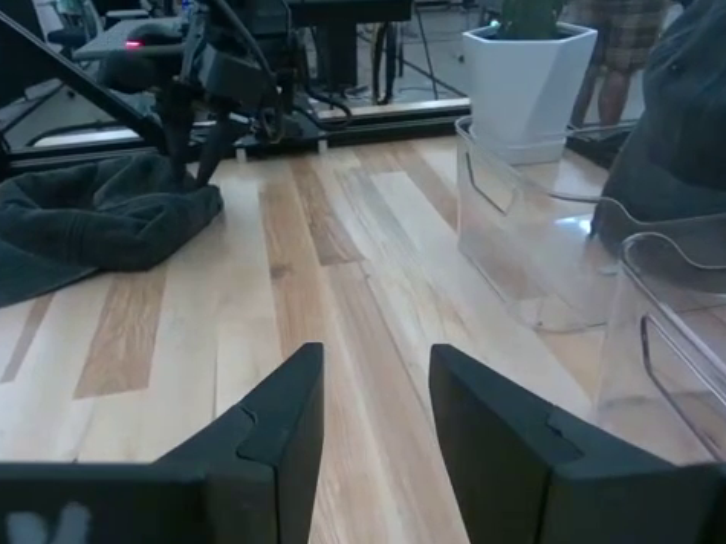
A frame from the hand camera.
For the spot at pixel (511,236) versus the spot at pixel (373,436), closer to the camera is the spot at pixel (373,436).
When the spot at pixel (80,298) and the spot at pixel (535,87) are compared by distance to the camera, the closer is the spot at pixel (80,298).
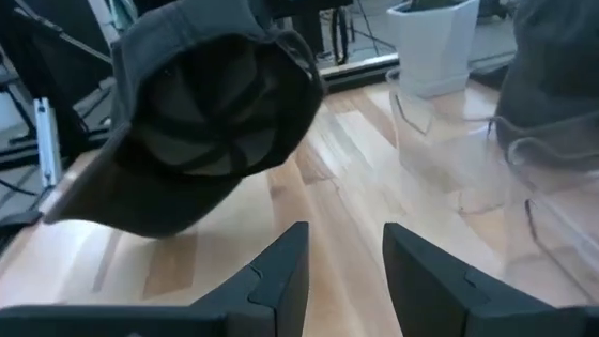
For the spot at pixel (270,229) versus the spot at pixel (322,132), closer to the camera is the spot at pixel (270,229).
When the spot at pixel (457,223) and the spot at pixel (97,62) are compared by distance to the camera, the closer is the spot at pixel (457,223).
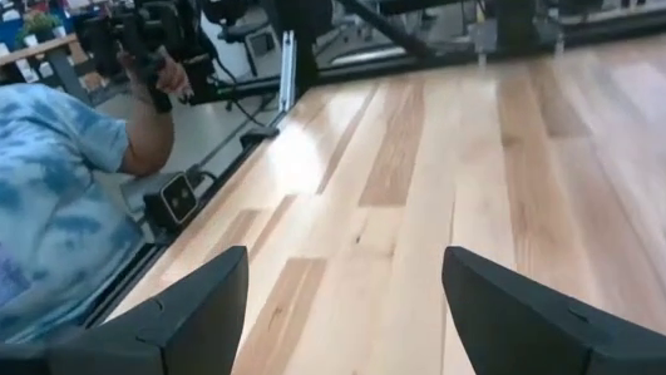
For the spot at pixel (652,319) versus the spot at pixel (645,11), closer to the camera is the spot at pixel (652,319).
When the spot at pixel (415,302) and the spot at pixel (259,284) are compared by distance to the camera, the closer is the spot at pixel (415,302).
